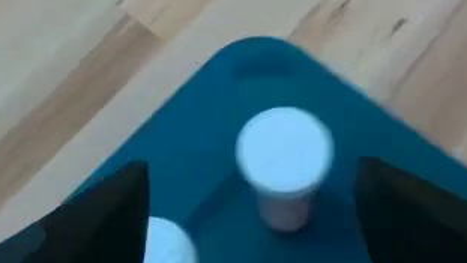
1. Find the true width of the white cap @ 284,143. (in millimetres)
27
